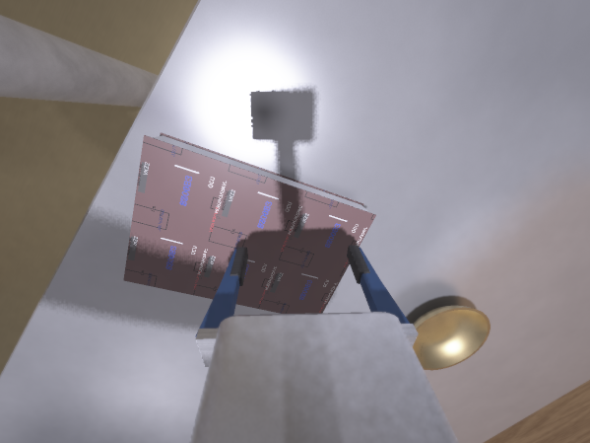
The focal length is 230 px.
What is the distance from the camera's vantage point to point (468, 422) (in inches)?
15.85

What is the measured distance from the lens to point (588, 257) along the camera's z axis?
27.2 centimetres

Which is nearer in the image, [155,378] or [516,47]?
[516,47]

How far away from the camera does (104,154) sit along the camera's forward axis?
824 millimetres

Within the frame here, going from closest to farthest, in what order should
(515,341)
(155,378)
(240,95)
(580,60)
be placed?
(240,95) → (580,60) → (155,378) → (515,341)

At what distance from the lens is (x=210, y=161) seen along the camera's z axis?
15.2 centimetres

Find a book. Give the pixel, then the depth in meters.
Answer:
[229,214], 0.170 meters

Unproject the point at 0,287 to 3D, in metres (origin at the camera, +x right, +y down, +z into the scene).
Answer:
(-1.314, 0.290, 0.991)

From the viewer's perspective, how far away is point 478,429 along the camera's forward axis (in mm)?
417

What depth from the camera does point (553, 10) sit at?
164 mm

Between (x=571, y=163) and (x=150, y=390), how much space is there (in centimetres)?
50.1

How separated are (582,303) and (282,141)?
426 millimetres

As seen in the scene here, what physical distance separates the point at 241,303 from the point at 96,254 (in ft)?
0.440

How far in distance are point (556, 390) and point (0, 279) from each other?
1.807 meters

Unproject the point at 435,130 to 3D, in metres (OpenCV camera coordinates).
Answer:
(0.113, -0.074, 0.189)

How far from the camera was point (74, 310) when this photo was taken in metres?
0.218

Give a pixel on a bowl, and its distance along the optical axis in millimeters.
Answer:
(449, 335), 294 millimeters

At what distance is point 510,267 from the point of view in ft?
0.867

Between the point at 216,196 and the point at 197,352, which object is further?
the point at 197,352
